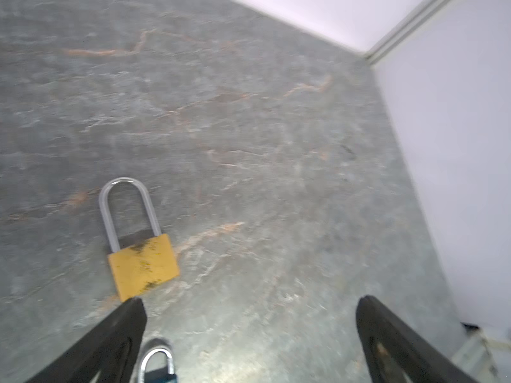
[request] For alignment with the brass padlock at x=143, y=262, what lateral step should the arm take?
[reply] Best guess: 10 cm to the left.
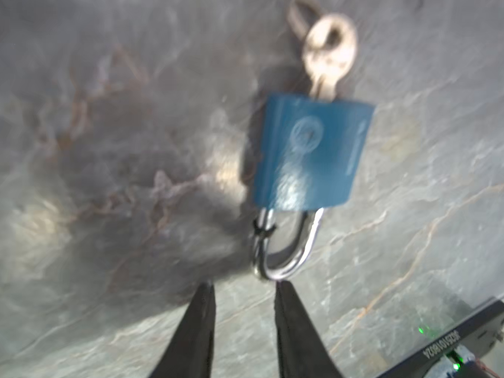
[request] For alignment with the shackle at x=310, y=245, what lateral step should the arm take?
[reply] Best guess: 3 cm to the right.
